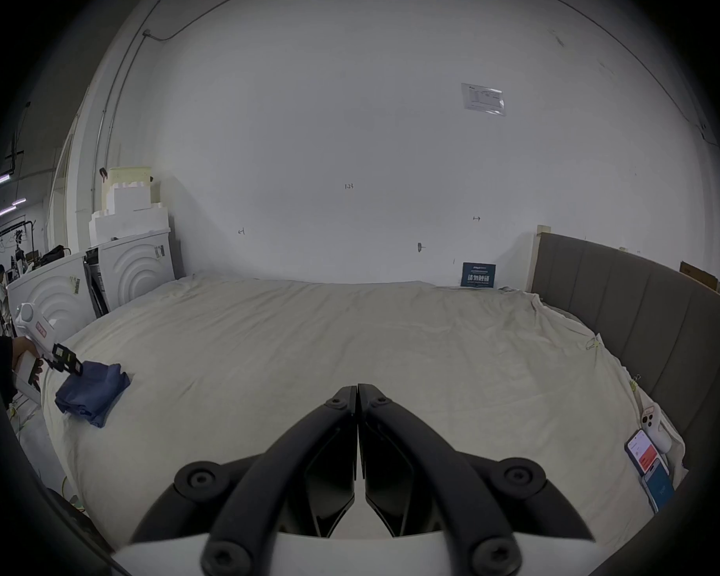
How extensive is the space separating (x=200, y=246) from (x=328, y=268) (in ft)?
3.087

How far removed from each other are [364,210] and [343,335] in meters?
0.650

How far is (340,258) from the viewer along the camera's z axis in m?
1.101

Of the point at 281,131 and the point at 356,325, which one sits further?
the point at 281,131

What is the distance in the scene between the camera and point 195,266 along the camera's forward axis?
1299mm

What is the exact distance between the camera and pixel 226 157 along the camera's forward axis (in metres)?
1.024

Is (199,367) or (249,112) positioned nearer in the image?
(199,367)

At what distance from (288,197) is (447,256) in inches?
33.28

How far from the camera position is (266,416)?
322mm

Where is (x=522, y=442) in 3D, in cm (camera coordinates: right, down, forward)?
(26.3, 25.0, 23.9)

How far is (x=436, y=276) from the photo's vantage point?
1047mm

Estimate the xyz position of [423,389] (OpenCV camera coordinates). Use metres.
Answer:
(0.123, 0.197, 0.391)

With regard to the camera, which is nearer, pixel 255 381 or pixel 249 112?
pixel 255 381

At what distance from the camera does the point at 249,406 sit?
0.338 meters

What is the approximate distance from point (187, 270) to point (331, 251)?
1.152 meters

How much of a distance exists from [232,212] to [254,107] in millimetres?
644

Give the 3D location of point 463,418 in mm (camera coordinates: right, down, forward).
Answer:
(178, 225, 314)

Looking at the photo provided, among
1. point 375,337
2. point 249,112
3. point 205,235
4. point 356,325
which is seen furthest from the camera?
point 205,235

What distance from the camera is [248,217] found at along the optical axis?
1118 millimetres

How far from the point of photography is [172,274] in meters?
1.184

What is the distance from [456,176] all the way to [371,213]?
44.1 centimetres

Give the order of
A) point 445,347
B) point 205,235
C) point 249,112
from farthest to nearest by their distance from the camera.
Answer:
point 205,235 > point 249,112 > point 445,347

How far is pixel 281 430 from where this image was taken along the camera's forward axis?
299mm
